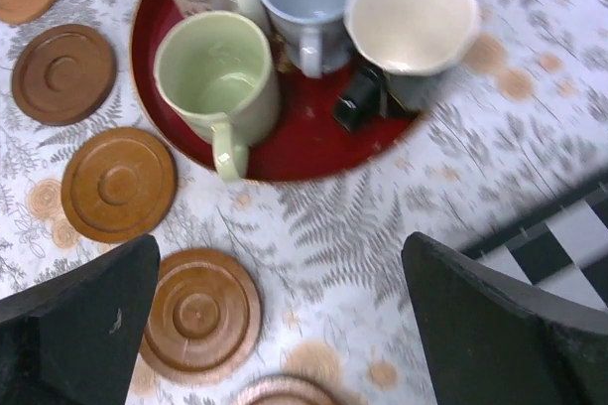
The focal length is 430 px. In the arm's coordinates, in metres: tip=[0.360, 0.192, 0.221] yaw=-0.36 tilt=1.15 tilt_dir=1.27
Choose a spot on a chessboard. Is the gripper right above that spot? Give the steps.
Chessboard: pixel (604, 248)
Going straight down, the gripper lands at: (317, 281)
Offset right in the picture ≈ 0.215 m
Offset up in the picture ≈ 0.019 m
Picture right, in the arm's axes = (cos(yaw), sin(yaw)) = (cos(-0.36), sin(-0.36)) = (0.936, -0.352)
Picture up, in the arm's axes = (-sin(yaw), cos(yaw)) = (0.352, 0.936)
Move = offset right · picture right + offset up · picture up = 0.215 · (0.936, -0.352) + 0.019 · (0.352, 0.936) = (0.208, -0.058) m
Goal = tip + move = (0.360, 0.192) + (0.208, -0.058) = (0.568, 0.134) m
Distance to move = √(0.208² + (-0.058)²) = 0.216 m
Lined up (within 0.02 m)? 0.216 ≥ 0.02, so no
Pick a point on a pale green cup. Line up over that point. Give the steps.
Pale green cup: pixel (212, 65)
Going straight down, the gripper lands at: (317, 281)
Offset right in the picture ≈ -0.085 m
Offset up in the picture ≈ 0.183 m
Picture right, in the arm's axes = (cos(yaw), sin(yaw)) = (cos(-0.36), sin(-0.36)) = (0.936, -0.352)
Picture up, in the arm's axes = (-sin(yaw), cos(yaw)) = (0.352, 0.936)
Move = offset right · picture right + offset up · picture up = -0.085 · (0.936, -0.352) + 0.183 · (0.352, 0.936) = (-0.015, 0.201) m
Goal = tip + move = (0.360, 0.192) + (-0.015, 0.201) = (0.345, 0.393) m
Distance to move = √((-0.015)² + 0.201²) = 0.202 m
Lined up before moving (within 0.02 m)? 0.202 ≥ 0.02, so no
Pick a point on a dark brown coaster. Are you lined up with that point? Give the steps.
Dark brown coaster: pixel (203, 321)
Going straight down, the gripper lands at: (317, 281)
Offset right in the picture ≈ -0.095 m
Offset up in the picture ≈ -0.031 m
Picture right, in the arm's axes = (cos(yaw), sin(yaw)) = (cos(-0.36), sin(-0.36)) = (0.936, -0.352)
Picture up, in the arm's axes = (-sin(yaw), cos(yaw)) = (0.352, 0.936)
Move = offset right · picture right + offset up · picture up = -0.095 · (0.936, -0.352) + (-0.031) · (0.352, 0.936) = (-0.100, 0.004) m
Goal = tip + move = (0.360, 0.192) + (-0.100, 0.004) = (0.260, 0.196) m
Distance to move = √((-0.100)² + 0.004²) = 0.100 m
Lined up (within 0.02 m)? 0.100 ≥ 0.02, so no
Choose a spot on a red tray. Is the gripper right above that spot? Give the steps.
Red tray: pixel (308, 150)
Going straight down, the gripper lands at: (317, 281)
Offset right in the picture ≈ -0.005 m
Offset up in the picture ≈ 0.112 m
Picture right, in the arm's axes = (cos(yaw), sin(yaw)) = (cos(-0.36), sin(-0.36)) = (0.936, -0.352)
Picture up, in the arm's axes = (-sin(yaw), cos(yaw)) = (0.352, 0.936)
Move = offset right · picture right + offset up · picture up = -0.005 · (0.936, -0.352) + 0.112 · (0.352, 0.936) = (0.035, 0.107) m
Goal = tip + move = (0.360, 0.192) + (0.035, 0.107) = (0.395, 0.299) m
Distance to move = √(0.035² + 0.107²) = 0.113 m
Lined up (within 0.02 m)? 0.113 ≥ 0.02, so no
